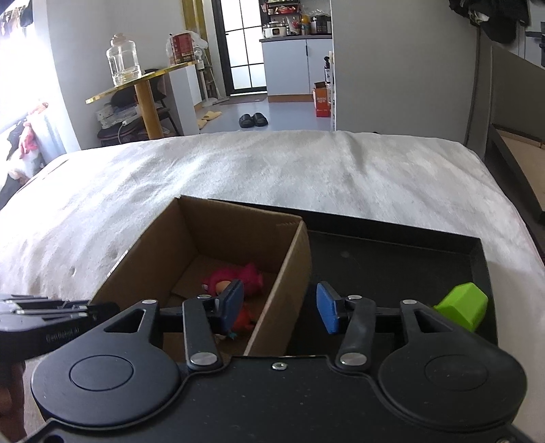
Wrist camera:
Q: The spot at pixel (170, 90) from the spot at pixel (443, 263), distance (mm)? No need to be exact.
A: 1880
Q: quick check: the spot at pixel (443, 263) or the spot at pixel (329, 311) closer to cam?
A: spot at pixel (329, 311)
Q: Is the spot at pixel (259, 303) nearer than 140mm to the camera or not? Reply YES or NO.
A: NO.
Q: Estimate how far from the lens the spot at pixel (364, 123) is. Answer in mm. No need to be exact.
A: 1475
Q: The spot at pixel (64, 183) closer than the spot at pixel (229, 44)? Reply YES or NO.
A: YES.
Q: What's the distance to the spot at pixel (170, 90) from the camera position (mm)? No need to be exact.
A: 1522
